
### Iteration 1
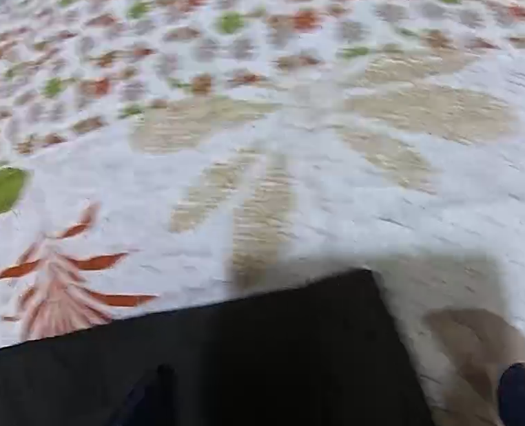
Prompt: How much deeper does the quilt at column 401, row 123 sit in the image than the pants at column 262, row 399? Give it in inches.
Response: approx. 1.0 in

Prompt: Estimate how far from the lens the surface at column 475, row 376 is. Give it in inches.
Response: approx. 4.5 in

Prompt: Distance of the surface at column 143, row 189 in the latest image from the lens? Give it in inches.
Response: approx. 6.5 in


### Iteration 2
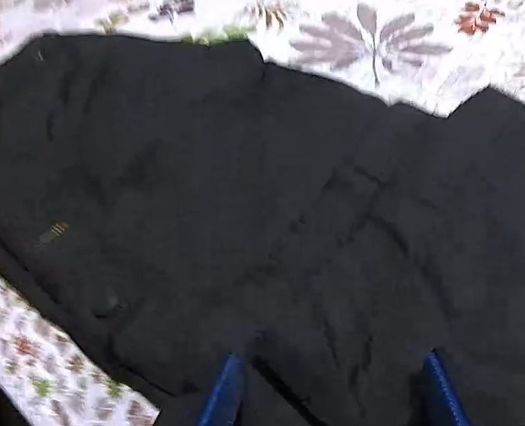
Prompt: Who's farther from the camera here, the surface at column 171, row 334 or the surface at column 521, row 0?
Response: the surface at column 521, row 0

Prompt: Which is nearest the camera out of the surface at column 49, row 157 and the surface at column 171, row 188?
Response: the surface at column 171, row 188

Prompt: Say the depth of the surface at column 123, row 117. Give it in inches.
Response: approx. 12.5 in

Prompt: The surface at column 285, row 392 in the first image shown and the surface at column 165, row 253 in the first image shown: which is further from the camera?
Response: the surface at column 165, row 253 in the first image shown

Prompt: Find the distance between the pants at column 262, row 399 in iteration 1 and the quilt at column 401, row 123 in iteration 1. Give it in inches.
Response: approx. 4.3 in

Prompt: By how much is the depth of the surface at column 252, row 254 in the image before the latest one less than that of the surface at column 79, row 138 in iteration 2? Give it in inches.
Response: 6.8 in

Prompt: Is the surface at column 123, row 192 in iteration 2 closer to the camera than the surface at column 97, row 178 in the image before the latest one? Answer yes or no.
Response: no

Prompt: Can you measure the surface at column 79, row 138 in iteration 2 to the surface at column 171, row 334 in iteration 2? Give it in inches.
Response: approx. 7.9 in

